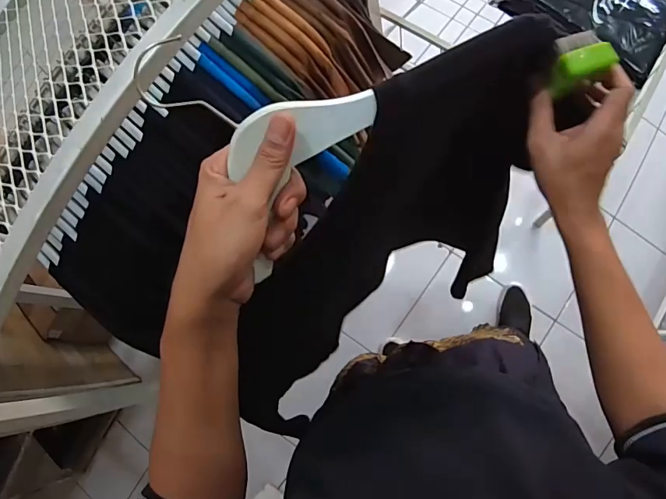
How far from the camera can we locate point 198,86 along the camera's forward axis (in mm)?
687

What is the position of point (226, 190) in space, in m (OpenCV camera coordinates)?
(-0.068, -0.036, 0.296)

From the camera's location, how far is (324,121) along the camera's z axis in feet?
1.017

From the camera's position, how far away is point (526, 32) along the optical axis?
327 mm

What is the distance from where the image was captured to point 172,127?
26.54 inches

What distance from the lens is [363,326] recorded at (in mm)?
1467

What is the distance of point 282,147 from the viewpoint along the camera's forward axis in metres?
0.298

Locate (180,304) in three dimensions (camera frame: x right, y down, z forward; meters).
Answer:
(-0.104, 0.039, 0.313)

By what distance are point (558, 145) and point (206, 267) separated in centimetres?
30.0

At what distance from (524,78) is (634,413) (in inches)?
12.46

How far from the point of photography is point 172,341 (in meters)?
0.321

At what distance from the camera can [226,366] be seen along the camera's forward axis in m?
0.345

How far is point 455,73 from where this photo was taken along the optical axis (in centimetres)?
33.3

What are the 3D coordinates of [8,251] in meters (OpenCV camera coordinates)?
(-0.382, 0.014, 0.468)

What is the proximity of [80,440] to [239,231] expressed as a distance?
4.764ft

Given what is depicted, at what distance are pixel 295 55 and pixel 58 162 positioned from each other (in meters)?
0.413
